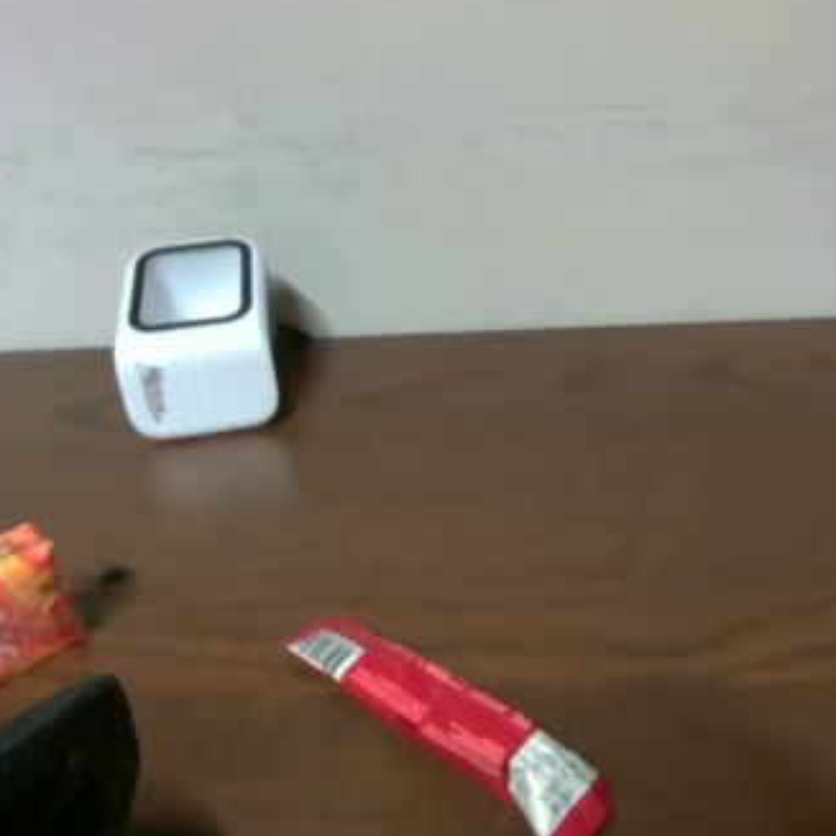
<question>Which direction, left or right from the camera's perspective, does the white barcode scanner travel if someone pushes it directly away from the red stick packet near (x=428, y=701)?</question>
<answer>left</answer>
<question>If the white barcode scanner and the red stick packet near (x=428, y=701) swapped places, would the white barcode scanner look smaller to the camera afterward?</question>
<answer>no</answer>
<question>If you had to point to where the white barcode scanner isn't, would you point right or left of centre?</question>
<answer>right</answer>
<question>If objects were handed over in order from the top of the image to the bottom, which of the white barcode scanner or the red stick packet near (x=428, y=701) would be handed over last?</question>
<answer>the red stick packet</answer>
